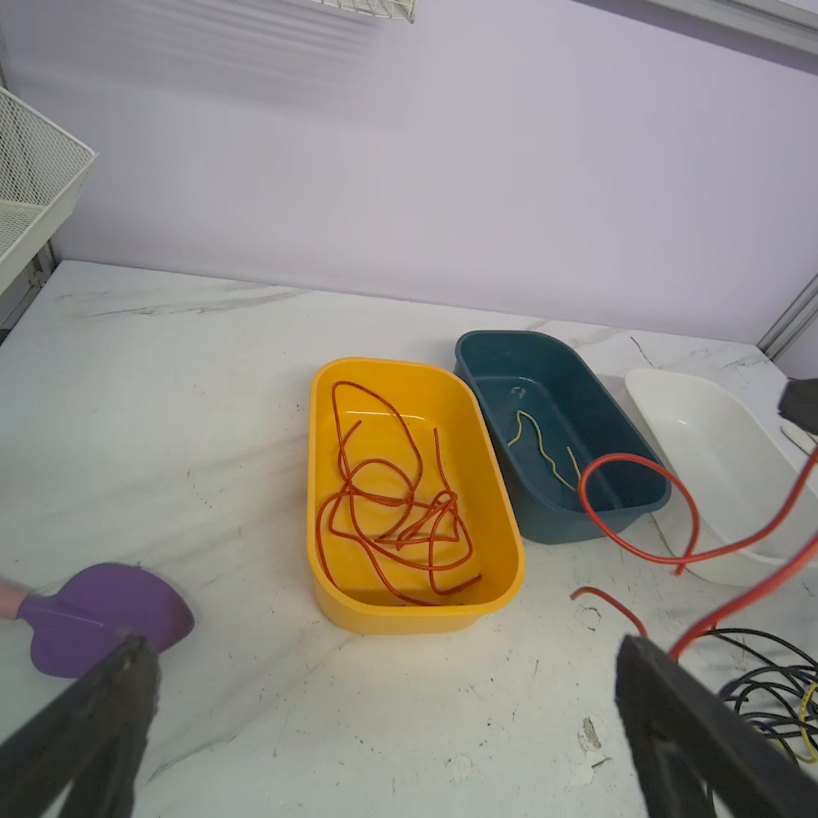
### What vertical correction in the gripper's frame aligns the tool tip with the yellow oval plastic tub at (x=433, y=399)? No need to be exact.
0.13 meters down

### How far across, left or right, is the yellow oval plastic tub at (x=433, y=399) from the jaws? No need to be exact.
0.05 meters to the right

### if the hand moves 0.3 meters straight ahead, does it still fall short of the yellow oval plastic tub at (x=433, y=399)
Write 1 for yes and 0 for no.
1

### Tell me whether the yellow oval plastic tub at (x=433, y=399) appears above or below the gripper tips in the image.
above

